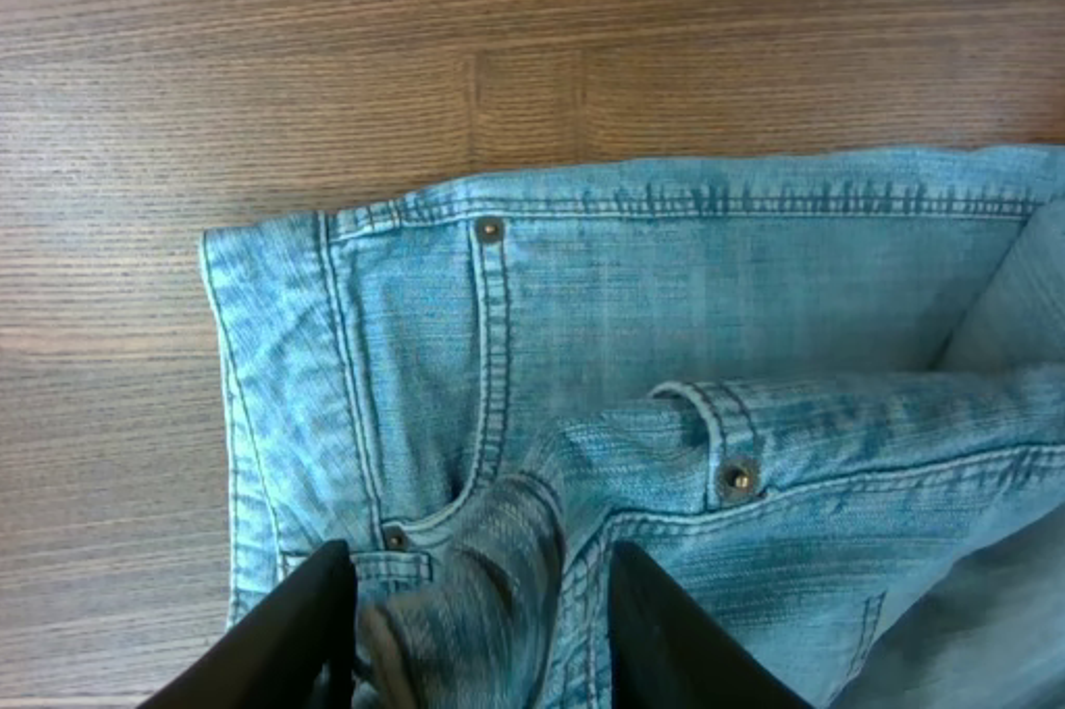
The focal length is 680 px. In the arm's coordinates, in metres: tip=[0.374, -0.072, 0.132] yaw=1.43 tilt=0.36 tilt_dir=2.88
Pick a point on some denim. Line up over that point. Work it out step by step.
Denim: at (539, 348)
Going straight down, the gripper lands at: (466, 400)
Gap right in the image: about 0.025 m
Gap up in the image: about 0.018 m
Image right, in the arm's axes = (cos(yaw), sin(yaw)) = (cos(1.43), sin(1.43)) = (0.140, 0.990)
Image up, in the arm's axes = (-sin(yaw), cos(yaw)) = (-0.990, 0.140)
Move = gap right * image right + gap up * image up = 0.025 * (0.140, 0.990) + 0.018 * (-0.990, 0.140) = (-0.014, 0.027) m
Target = tip + move = (0.374, -0.072) + (-0.014, 0.027) = (0.360, -0.045) m
Length of the move = sqrt((-0.014)^2 + 0.027^2) = 0.030 m
Lined up already (within 0.02 m)? 0.030 >= 0.02, so no
